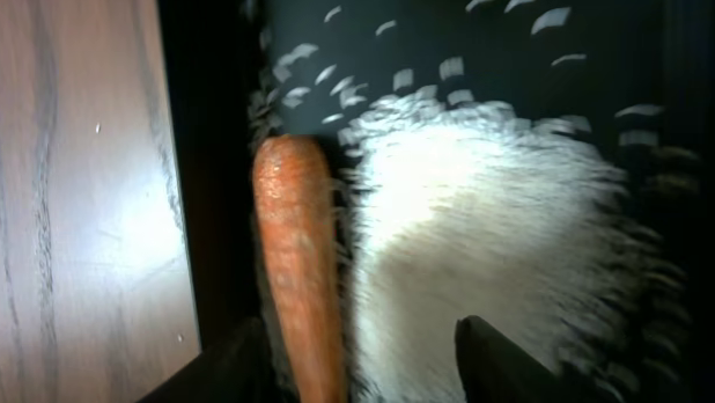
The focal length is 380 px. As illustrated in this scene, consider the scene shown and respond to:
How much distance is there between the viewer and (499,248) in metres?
0.151

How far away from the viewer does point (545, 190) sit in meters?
0.147

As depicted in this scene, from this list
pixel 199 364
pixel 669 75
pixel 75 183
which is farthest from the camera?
pixel 75 183

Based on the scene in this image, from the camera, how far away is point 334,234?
0.507 feet

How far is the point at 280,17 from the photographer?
0.146 metres

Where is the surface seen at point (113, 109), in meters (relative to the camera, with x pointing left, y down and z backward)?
(0.102, -0.039, -0.157)

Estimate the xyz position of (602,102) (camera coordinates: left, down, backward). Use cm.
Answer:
(-9.4, -3.8, -14.3)

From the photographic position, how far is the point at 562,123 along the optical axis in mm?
144

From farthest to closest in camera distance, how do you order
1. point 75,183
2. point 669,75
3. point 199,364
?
1. point 75,183
2. point 669,75
3. point 199,364

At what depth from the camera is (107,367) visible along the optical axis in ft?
0.565

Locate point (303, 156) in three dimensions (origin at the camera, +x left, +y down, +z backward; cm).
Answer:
(1.8, -1.5, -12.9)

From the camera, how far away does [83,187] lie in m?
0.162

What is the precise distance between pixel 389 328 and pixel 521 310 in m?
0.055

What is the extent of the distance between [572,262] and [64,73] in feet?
0.734

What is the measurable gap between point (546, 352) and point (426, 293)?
56 mm

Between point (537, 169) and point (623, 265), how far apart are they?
0.053 m

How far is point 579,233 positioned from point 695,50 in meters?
0.078

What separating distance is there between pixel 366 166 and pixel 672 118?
118 millimetres

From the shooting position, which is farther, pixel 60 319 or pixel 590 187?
pixel 60 319

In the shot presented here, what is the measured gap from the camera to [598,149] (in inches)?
5.70

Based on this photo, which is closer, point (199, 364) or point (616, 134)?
point (199, 364)

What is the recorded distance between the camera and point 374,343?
15.8 centimetres
